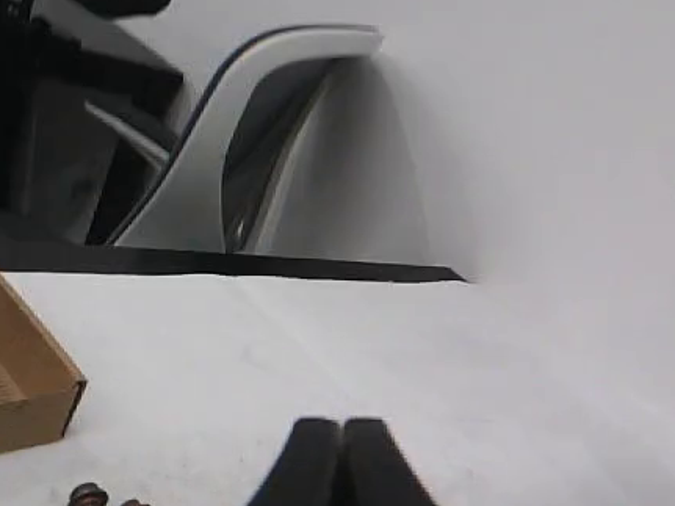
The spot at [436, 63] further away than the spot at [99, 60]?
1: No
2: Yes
1: No
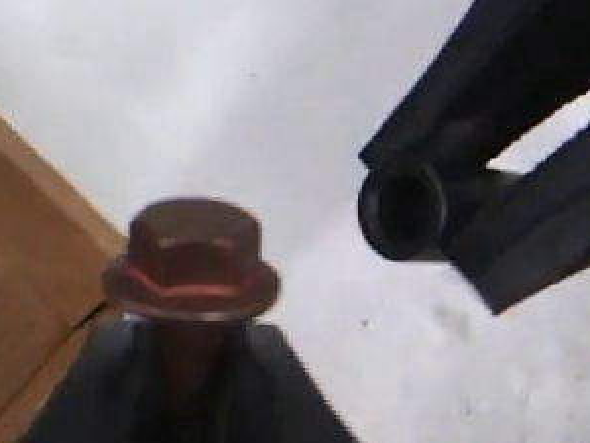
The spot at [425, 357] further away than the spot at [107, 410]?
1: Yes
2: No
1: Yes
